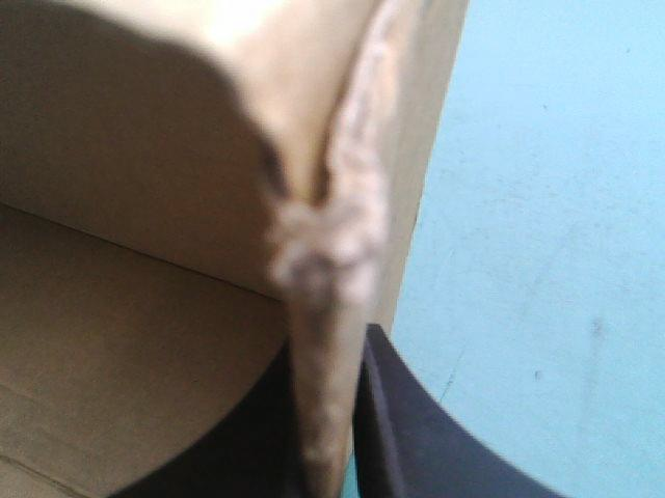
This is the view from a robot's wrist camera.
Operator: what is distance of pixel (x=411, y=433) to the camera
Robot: about 7.5 cm
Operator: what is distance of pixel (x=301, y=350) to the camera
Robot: about 10.2 cm
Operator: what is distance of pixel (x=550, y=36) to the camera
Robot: about 35.7 cm
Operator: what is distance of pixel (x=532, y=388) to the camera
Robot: about 21.7 cm
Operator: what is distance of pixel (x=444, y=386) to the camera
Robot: about 21.8 cm
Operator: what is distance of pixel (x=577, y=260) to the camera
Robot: about 25.3 cm
